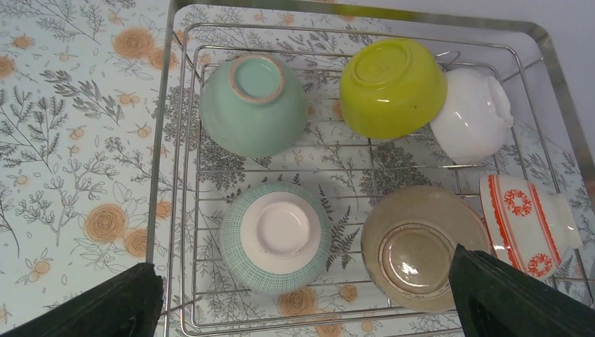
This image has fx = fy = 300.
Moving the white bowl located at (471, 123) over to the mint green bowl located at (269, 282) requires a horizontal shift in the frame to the left.
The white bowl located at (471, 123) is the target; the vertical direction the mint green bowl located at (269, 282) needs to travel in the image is up.
